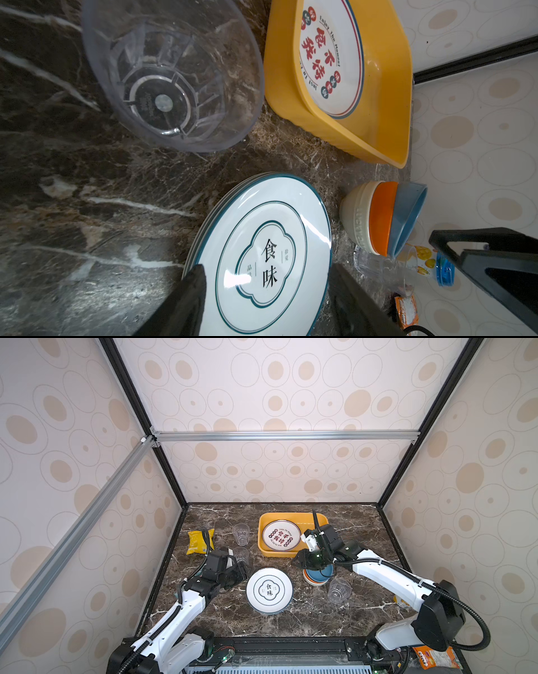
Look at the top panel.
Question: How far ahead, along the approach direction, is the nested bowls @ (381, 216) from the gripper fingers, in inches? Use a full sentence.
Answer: Looking down the gripper's axis, the fingertips are behind the nested bowls @ (381, 216) by 5.9 inches.

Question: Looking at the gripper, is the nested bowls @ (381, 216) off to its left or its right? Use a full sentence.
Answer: Aligning the TCP with the nested bowls @ (381, 216) requires a shift to the right.

